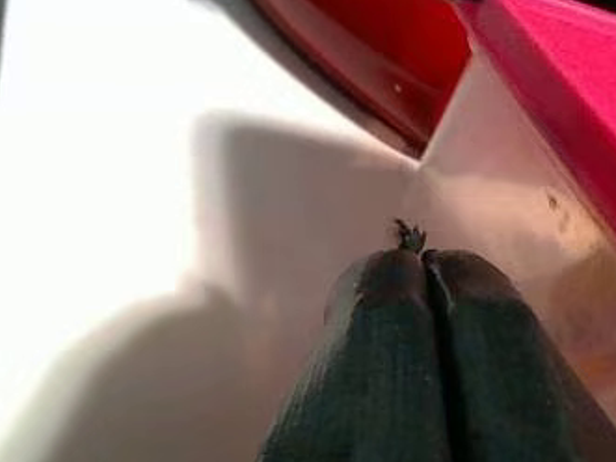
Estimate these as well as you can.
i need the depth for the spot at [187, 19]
About 23.1 cm.

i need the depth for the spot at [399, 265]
About 9.6 cm.

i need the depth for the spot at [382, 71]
About 21.9 cm.

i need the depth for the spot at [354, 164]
About 20.4 cm.

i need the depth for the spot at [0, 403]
About 11.7 cm.

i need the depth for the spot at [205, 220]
About 16.2 cm.

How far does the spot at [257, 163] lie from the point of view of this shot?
About 18.7 cm.

